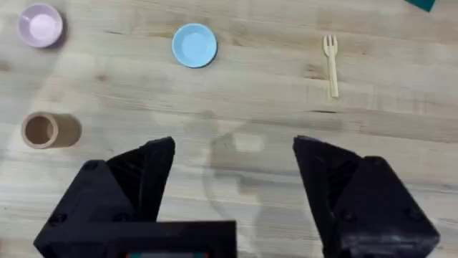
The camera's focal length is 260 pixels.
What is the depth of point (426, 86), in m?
0.487
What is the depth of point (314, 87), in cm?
48.0
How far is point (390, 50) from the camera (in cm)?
48.7
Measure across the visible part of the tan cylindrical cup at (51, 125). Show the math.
Actual size ≈ 5.2 cm
Opposite edges: (51, 113), (51, 147)
Size in pixels = 147 - 113 = 34 px
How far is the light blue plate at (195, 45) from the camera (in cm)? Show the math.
Actual size ≈ 8.0 cm
Opposite edges: (172, 45), (217, 45)
Size in pixels = 217 - 172 = 45 px
Distance from the camera = focal length · actual size / size in pixels = 260 · 8.0 / 45 = 46.2 cm
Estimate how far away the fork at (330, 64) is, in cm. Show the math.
Actual size ≈ 11.4 cm
Opposite edges: (330, 35), (332, 96)
Size in pixels = √((332 - 330)² + (96 - 35)²) = 61 px
Distance from the camera = focal length · actual size / size in pixels = 260 · 11.4 / 61 = 48.6 cm
